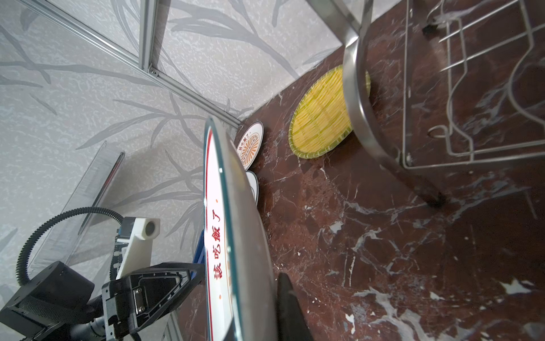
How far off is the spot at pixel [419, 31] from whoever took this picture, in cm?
Maybe 27.6 cm.
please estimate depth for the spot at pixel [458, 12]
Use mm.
Estimated at 242 mm.
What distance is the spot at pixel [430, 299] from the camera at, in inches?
I'd estimate 6.7 in.
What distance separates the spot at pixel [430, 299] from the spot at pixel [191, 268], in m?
About 0.288 m apart.
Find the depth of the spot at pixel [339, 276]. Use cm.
The depth is 24.4 cm.
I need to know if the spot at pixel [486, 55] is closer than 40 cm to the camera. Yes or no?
Yes
